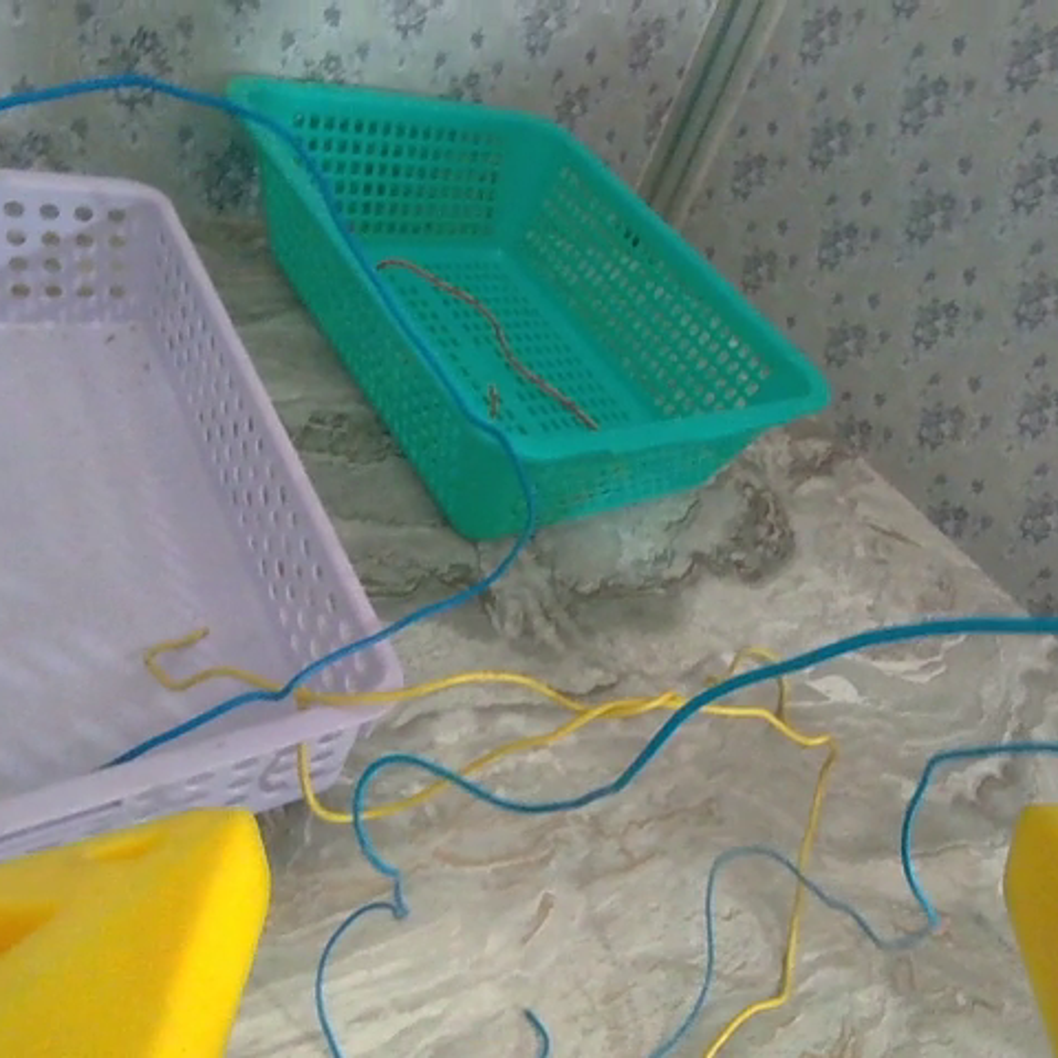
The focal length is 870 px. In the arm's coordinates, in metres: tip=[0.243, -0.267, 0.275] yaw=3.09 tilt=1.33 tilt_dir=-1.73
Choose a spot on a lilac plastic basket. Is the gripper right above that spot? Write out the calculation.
Lilac plastic basket: at (113, 501)
Where the gripper would land: below the picture
Error right in the picture ≈ -0.163 m
Error up in the picture ≈ 0.265 m
Picture right, in the arm's axes = (cos(yaw), sin(yaw)) = (cos(3.09), sin(3.09)) = (-0.999, 0.052)
Picture up, in the arm's axes = (-sin(yaw), cos(yaw)) = (-0.052, -0.999)
Move = error right × picture right + error up × picture up = -0.163 × (-0.999, 0.052) + 0.265 × (-0.052, -0.999) = (0.149, -0.273) m
Goal = tip + move = (0.243, -0.267) + (0.149, -0.273) = (0.392, -0.540) m
Length of the move = √(0.149² + (-0.273)²) = 0.311 m
Lined up (within 0.02 m)? 0.311 ≥ 0.02, so no
